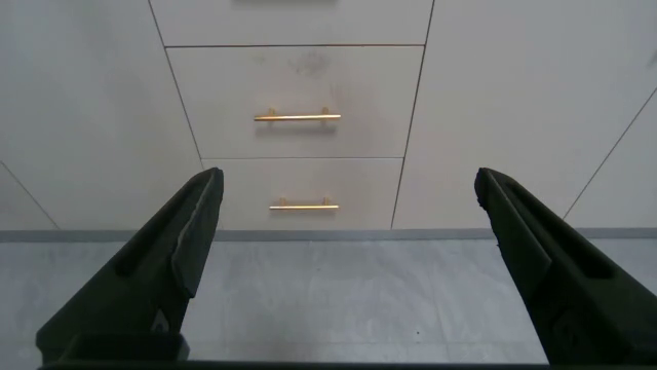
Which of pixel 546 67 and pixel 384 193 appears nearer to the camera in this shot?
pixel 546 67

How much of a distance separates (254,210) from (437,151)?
0.43 meters

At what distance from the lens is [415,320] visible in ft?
2.52

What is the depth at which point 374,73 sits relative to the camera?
0.56 metres

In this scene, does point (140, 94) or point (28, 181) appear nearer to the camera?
point (140, 94)

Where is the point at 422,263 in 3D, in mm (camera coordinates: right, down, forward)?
(250, 203, 857)

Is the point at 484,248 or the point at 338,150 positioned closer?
the point at 338,150

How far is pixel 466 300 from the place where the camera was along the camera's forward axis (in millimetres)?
790

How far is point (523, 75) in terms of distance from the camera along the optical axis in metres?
0.56

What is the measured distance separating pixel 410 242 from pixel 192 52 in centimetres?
68.2

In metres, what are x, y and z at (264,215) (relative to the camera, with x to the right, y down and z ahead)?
(-0.147, 0.074, 0.808)

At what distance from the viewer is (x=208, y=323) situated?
0.78 m

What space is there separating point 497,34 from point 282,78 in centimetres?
34.8

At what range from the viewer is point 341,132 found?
64.0cm

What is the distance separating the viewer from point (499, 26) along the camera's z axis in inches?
19.96

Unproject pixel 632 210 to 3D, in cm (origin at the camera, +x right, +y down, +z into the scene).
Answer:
(77.3, 6.4, 82.6)

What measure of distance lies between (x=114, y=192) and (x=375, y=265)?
647mm

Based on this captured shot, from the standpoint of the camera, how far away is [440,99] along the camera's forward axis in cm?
59.5

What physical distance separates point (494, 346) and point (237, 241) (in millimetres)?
681

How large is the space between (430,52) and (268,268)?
631 millimetres

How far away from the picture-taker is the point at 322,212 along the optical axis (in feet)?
2.63
